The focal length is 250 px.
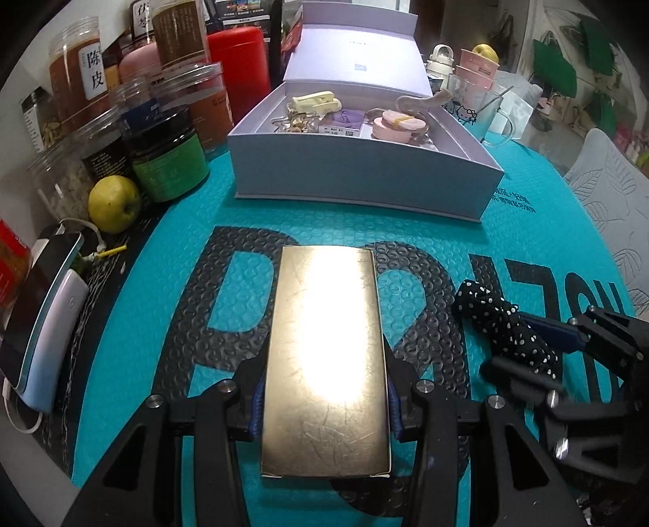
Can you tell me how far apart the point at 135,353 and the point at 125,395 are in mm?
28

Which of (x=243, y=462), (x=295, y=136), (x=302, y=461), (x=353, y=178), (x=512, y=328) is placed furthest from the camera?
(x=353, y=178)

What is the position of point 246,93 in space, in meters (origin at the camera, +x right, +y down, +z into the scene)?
(-0.099, -0.232, 0.247)

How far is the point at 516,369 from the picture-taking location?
0.10m

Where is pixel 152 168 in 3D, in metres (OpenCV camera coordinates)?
(-0.145, -0.090, 0.161)

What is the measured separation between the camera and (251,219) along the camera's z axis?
181mm

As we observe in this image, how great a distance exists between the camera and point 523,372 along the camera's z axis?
0.09 metres

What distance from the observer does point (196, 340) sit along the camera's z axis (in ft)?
0.40

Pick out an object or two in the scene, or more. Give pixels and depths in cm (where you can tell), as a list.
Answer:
- red canister [239, 81]: 23.0 cm
- flat gold box [325, 357]: 8.7 cm
- scrunchie [495, 316]: 11.8 cm
- power bank [45, 324]
- yellow-green fruit [114, 203]: 14.8 cm
- open lilac box [365, 183]: 17.8 cm

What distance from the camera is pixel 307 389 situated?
0.08 metres

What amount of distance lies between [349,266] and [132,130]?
27.4 cm

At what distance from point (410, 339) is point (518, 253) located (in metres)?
0.15

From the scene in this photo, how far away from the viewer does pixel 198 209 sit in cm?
18.8

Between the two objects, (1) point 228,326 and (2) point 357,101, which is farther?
(2) point 357,101

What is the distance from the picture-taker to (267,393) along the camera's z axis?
0.08 metres

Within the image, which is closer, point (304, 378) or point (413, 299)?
point (304, 378)

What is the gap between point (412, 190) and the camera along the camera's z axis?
0.18m

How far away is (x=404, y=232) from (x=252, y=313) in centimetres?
12.3
